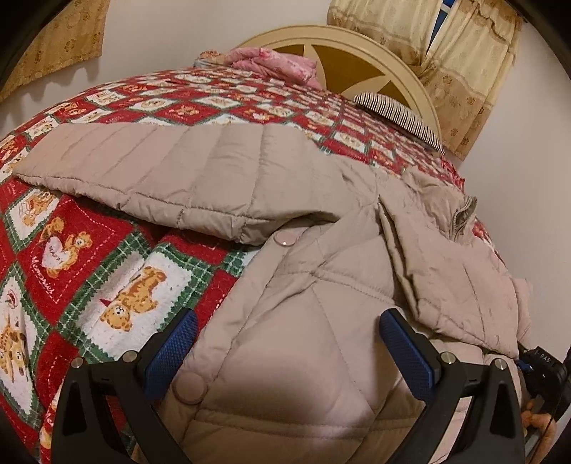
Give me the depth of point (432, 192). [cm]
about 29.2 centimetres
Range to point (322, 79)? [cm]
about 118.9 centimetres
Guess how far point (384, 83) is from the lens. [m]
about 1.076 metres
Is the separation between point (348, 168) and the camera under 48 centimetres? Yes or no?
yes
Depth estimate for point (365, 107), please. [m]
about 1.010 metres
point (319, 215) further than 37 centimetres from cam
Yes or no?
no
